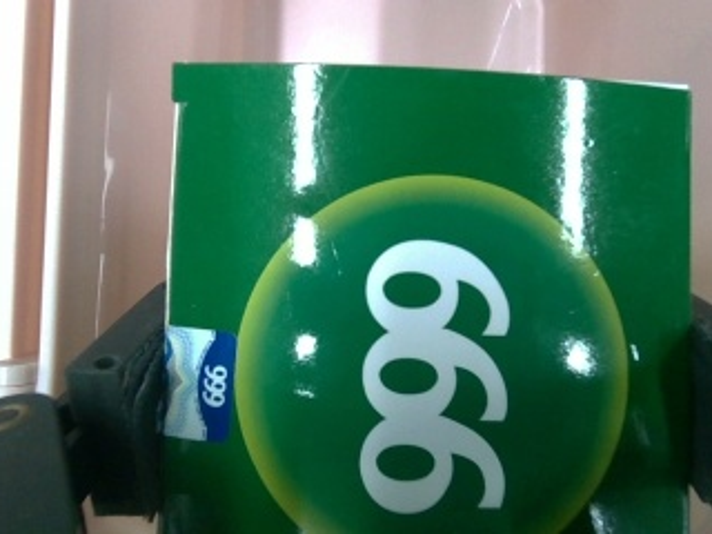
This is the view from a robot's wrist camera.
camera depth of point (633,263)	0.070 metres.
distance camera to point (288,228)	0.070 metres.
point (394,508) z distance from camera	0.070 metres.
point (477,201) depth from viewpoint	0.070 metres.
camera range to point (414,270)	0.070 metres.
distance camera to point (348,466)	0.070 metres.
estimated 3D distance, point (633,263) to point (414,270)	0.032 metres.
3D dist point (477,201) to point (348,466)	0.043 metres.
